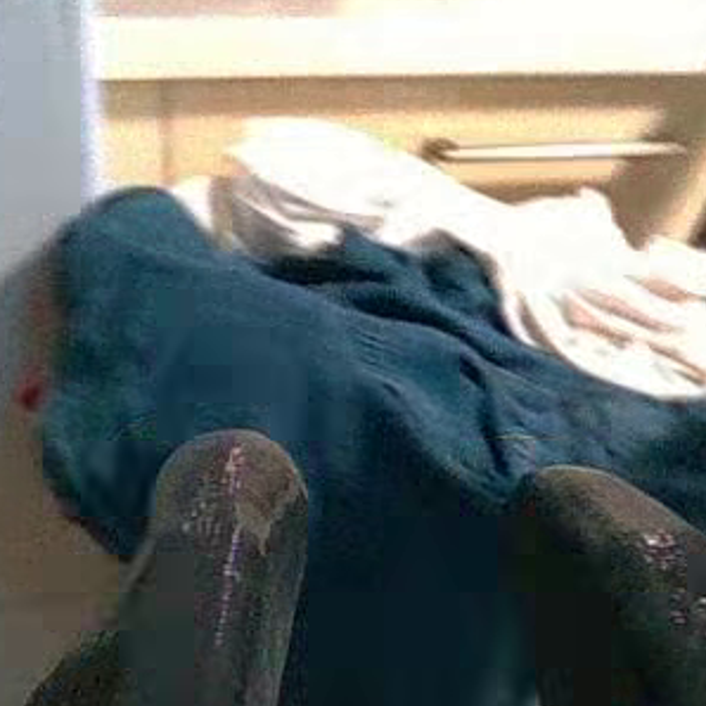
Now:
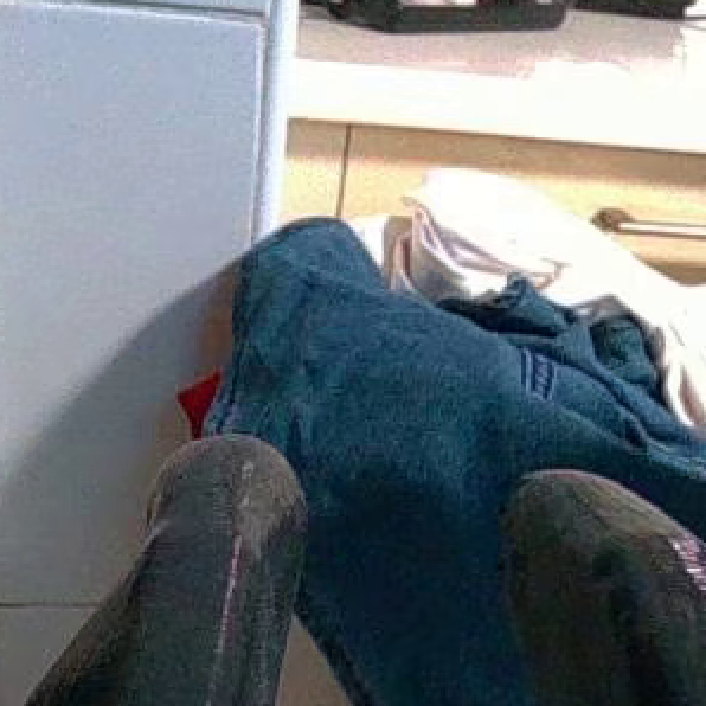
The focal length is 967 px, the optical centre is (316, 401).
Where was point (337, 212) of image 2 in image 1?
[160, 174]
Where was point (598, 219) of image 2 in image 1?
[423, 149]
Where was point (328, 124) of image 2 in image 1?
[140, 83]
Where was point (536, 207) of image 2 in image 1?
[360, 146]
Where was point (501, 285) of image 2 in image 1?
[331, 234]
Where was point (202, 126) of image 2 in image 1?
[6, 103]
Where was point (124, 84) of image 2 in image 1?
out of view
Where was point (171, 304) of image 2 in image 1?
[2, 292]
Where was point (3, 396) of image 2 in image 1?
out of view
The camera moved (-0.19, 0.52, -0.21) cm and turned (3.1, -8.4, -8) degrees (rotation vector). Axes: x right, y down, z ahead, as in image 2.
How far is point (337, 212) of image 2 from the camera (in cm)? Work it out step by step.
Same point in image 1: (160, 174)
Lens distortion: small
Corrected for the turn = (160, 174) rotated by (-3.1, 8.4, 8) degrees = (332, 221)
Shift in y = 221 - 212 = 9 px, too small to triangulate
Estimated depth ≈ 64.9 cm
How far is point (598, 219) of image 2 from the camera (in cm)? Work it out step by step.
Same point in image 1: (423, 149)
Lens distortion: small
Corrected for the turn = (423, 149) rotated by (-3.1, 8.4, 8) degrees = (599, 225)
Shift in y = 225 - 219 = 6 px, too small to triangulate
Estimated depth ≈ 68.6 cm
